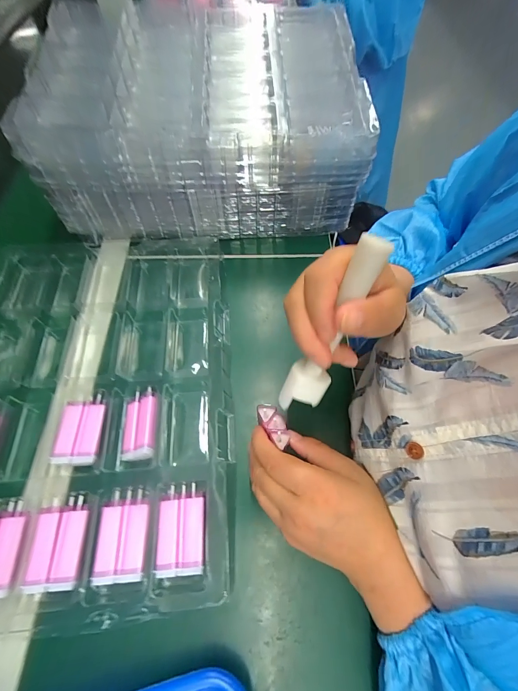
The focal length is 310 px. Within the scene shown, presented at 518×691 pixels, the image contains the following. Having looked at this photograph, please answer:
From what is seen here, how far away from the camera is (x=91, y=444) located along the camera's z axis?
0.999 feet

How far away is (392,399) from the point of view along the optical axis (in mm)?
236

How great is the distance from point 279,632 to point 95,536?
0.18 meters

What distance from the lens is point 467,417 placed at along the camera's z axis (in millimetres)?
198

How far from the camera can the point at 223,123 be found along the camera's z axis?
0.38m

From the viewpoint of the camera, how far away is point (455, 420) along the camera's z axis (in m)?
0.20

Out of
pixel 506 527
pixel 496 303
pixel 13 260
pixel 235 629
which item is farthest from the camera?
pixel 13 260

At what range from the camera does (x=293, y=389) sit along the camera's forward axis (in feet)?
0.73

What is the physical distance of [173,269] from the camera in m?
0.45

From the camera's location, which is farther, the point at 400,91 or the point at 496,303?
the point at 400,91

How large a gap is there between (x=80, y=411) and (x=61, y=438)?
0.03 m

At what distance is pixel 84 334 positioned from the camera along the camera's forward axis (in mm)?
380

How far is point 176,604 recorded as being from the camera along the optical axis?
0.785 feet

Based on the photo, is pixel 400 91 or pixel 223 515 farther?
pixel 400 91

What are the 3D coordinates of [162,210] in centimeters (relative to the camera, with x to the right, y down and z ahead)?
(-12.9, -18.1, 42.2)

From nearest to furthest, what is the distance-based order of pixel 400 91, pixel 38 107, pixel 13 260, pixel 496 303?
pixel 496 303
pixel 38 107
pixel 13 260
pixel 400 91

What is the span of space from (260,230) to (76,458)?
36.7 cm

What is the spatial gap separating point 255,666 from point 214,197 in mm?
482

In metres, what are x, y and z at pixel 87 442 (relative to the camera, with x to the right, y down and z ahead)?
(-0.169, 0.096, 0.306)

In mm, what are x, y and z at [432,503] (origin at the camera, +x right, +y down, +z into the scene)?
(116, 105, 198)

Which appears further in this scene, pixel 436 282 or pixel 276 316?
pixel 276 316

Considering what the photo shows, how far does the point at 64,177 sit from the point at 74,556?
1.315 ft

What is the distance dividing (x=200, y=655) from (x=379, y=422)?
0.790 feet
